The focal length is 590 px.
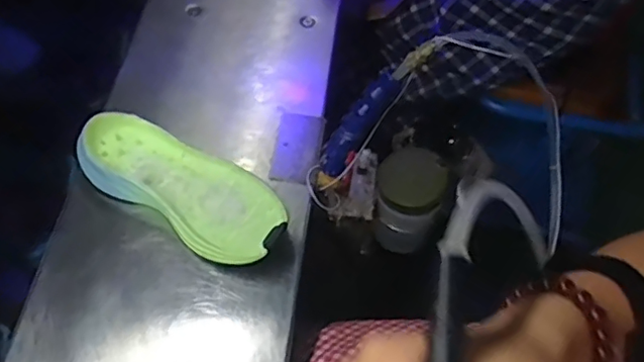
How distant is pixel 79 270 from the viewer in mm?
536

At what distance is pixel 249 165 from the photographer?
2.005ft

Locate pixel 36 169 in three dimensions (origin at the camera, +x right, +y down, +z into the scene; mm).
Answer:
(-339, -14, 699)

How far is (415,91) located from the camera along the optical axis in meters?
1.000

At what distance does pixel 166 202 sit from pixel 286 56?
0.243m

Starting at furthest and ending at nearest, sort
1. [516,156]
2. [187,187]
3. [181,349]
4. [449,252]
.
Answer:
[516,156] > [187,187] > [181,349] > [449,252]

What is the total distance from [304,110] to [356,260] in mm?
193

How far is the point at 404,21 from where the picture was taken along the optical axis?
925 millimetres

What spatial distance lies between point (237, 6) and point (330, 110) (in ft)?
1.438

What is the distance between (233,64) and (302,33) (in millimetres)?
94

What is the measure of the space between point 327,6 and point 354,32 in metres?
0.288

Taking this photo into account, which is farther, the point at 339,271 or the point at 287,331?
the point at 339,271

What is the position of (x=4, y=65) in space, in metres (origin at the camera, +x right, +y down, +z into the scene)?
(-0.389, -0.142, 0.721)

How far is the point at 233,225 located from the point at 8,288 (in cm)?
27.8

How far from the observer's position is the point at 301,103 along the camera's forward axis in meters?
0.649

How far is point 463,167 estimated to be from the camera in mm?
1208

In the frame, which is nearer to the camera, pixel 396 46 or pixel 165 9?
pixel 165 9

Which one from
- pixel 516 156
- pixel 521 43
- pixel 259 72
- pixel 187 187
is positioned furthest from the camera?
pixel 516 156

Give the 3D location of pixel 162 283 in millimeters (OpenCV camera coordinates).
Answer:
(-146, 93, 536)

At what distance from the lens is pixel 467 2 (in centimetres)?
83.2

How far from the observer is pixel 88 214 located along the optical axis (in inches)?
22.12

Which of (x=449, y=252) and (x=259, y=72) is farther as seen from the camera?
(x=259, y=72)

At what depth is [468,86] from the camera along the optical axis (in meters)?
0.930
